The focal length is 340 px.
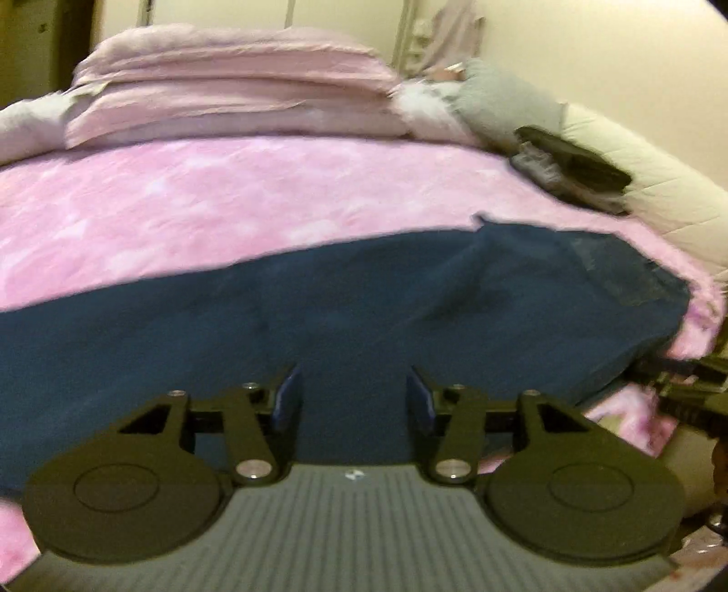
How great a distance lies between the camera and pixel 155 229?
303 mm

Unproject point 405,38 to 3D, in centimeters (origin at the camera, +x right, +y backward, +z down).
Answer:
(36.5, -180.8, -177.8)

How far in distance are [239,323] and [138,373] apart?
0.07 metres

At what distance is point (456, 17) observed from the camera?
130.0cm

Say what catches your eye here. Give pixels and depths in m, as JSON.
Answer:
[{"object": "pink bedspread", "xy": [228, 201], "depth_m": 0.374}]

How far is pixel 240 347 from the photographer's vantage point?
0.587ft

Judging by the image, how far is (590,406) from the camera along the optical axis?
19.2cm

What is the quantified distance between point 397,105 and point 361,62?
0.15 m

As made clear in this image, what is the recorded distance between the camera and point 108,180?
399 millimetres

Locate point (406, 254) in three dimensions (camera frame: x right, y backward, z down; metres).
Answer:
(0.043, -0.271, -0.037)

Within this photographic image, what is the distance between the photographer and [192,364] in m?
0.17

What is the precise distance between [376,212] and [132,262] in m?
0.28

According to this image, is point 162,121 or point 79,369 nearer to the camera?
point 79,369

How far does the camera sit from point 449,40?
1397 millimetres

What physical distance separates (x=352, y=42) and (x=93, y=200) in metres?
0.61

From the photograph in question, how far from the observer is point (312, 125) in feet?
2.19

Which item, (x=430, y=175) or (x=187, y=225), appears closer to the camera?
(x=187, y=225)

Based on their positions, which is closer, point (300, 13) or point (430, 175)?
point (430, 175)
